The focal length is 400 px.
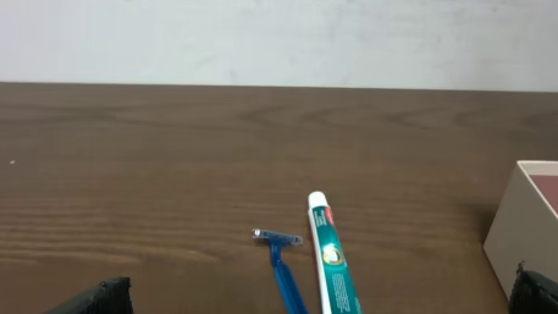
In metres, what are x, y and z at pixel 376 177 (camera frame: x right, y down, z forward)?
(0.105, 0.022, 0.416)

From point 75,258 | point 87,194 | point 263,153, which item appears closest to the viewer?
point 75,258

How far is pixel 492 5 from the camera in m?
0.53

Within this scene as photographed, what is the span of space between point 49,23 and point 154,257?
1.348ft

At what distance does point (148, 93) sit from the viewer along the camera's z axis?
583 mm

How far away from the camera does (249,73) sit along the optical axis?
598mm

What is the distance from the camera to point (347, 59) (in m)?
0.58

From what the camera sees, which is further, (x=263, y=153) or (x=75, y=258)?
(x=263, y=153)

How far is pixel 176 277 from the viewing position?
0.31m

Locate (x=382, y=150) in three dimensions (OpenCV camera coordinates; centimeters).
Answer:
(12.3, -0.7, 46.0)

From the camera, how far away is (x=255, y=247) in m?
0.33

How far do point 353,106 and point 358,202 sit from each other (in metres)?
0.21

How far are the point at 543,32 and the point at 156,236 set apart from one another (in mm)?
595

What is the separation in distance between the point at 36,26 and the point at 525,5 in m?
0.68

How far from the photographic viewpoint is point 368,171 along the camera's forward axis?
427 mm

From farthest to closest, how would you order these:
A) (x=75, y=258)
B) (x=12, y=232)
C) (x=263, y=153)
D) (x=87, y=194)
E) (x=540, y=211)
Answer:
(x=263, y=153), (x=87, y=194), (x=12, y=232), (x=75, y=258), (x=540, y=211)

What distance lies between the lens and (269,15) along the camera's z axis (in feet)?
1.80

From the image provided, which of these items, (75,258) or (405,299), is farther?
(75,258)

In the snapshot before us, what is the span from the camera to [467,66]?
58.6cm

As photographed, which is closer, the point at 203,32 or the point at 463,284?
the point at 463,284

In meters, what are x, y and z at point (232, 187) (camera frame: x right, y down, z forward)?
(-0.045, 0.030, 0.402)

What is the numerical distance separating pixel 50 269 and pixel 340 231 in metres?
0.23

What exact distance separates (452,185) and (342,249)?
0.16 meters
